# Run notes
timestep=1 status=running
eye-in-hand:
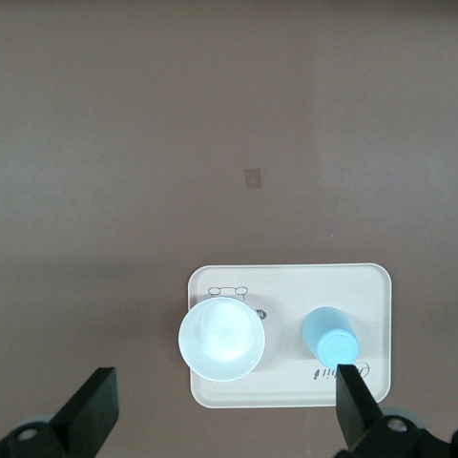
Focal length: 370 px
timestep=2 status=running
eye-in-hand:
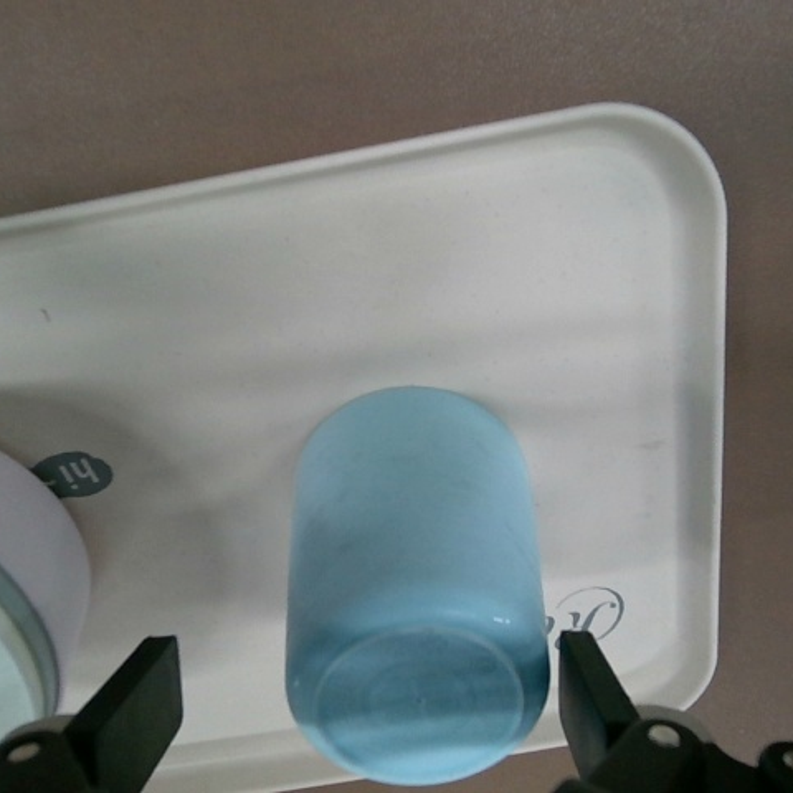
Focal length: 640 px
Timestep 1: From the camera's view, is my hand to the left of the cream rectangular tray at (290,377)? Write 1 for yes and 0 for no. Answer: 1
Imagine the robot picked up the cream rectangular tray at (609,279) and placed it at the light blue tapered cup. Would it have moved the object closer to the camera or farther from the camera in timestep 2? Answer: Closer
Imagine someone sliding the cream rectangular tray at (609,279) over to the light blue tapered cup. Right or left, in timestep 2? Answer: Left
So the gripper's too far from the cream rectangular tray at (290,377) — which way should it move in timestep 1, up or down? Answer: Down
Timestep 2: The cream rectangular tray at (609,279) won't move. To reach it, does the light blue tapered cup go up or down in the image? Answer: Up
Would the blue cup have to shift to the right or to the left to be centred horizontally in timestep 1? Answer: Left
